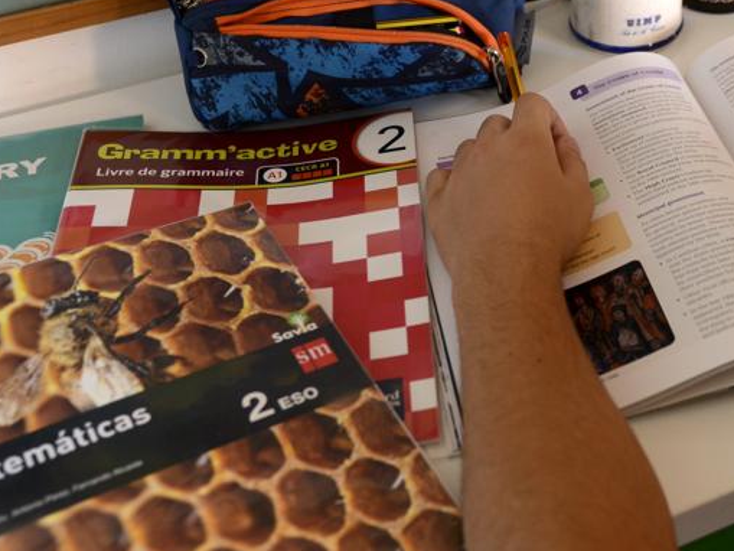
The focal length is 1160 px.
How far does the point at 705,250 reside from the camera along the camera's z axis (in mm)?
782

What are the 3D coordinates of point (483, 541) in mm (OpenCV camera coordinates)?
(64, 144, 628)

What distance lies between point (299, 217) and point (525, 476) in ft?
1.05

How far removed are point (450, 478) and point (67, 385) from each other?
0.24 metres

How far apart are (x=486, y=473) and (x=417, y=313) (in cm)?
17

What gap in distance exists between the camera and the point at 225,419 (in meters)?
0.71

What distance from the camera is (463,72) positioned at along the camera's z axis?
3.15ft

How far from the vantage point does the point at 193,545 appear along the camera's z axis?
25.6 inches

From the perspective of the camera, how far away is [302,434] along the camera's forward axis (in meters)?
0.70

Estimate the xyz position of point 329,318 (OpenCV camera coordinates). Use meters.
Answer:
(-0.02, 0.03, 0.78)

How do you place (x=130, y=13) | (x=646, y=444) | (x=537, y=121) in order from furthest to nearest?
(x=130, y=13) → (x=537, y=121) → (x=646, y=444)

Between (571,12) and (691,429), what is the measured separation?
1.60 ft

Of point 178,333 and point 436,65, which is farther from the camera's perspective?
point 436,65

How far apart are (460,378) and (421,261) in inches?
4.8

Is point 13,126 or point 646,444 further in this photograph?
point 13,126

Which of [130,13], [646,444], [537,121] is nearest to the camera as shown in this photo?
[646,444]

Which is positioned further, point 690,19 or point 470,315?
point 690,19

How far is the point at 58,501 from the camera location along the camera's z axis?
68 cm

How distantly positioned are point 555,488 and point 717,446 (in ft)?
0.48

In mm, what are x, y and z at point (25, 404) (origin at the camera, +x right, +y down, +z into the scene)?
(-201, 77, 728)

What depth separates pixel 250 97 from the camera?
962mm

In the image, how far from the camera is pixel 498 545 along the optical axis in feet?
2.03

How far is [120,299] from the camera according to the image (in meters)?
0.79
